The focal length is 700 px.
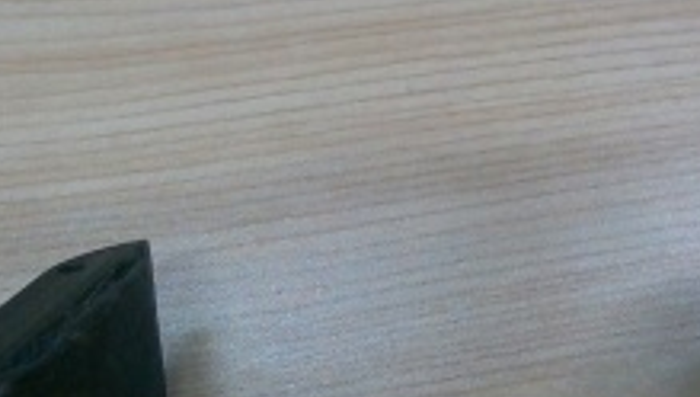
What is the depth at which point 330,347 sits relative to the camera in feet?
0.341

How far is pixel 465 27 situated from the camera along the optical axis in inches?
5.34

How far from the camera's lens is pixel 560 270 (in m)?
0.107

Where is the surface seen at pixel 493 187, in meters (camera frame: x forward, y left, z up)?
(0.116, -0.024, 0.002)

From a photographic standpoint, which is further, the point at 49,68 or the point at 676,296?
the point at 49,68

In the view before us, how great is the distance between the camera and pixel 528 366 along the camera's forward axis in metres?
0.099

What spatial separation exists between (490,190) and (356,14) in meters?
0.047

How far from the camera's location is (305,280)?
111 millimetres

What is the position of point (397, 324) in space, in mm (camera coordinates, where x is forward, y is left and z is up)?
(105, -7, -19)

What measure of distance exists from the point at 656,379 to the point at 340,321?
47 mm

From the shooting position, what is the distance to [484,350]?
0.332 feet

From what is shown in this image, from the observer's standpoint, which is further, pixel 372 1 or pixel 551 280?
pixel 372 1

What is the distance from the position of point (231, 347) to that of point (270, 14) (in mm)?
68

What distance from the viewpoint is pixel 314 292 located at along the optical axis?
109mm

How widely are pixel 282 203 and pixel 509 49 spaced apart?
52mm

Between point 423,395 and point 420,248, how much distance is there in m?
0.024

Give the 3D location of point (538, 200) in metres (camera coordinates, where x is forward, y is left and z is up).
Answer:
(0.114, -0.032, 0.000)

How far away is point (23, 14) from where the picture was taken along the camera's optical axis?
0.144 m

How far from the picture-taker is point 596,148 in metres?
0.118
